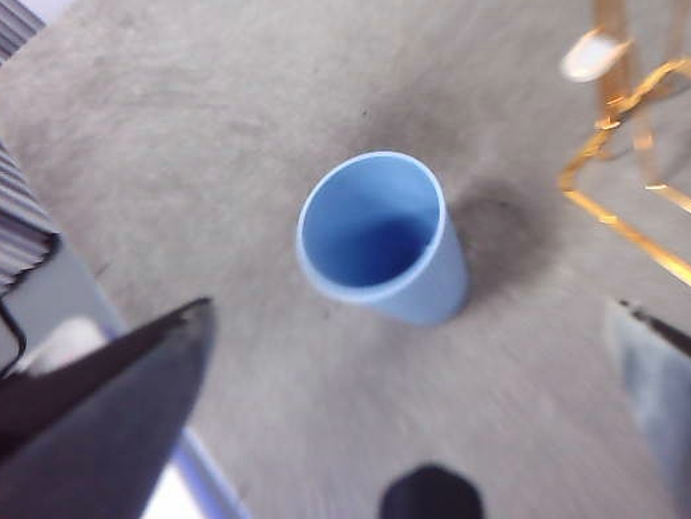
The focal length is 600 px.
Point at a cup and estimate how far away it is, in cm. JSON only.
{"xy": [376, 238], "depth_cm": 37.9}
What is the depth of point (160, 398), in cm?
10.6
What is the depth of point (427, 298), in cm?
32.1
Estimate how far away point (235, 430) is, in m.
0.387
